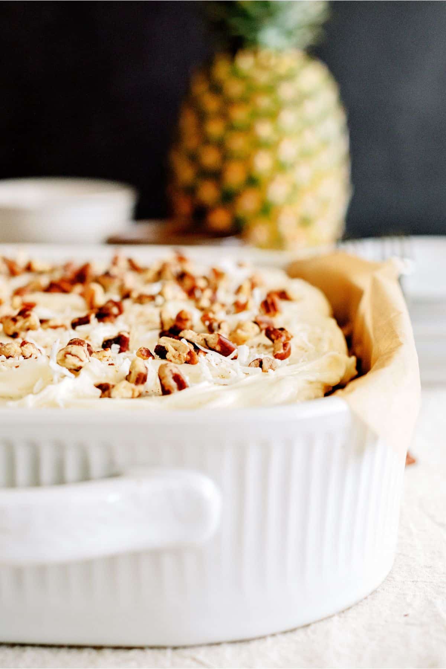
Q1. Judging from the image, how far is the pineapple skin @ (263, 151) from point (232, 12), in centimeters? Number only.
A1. 9.4

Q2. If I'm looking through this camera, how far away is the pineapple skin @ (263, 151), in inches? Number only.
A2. 27.6

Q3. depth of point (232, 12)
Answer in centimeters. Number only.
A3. 71.8

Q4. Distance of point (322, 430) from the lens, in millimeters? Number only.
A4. 374

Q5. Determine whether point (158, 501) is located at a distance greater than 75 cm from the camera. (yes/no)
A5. no

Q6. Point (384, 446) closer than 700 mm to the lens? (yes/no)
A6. yes

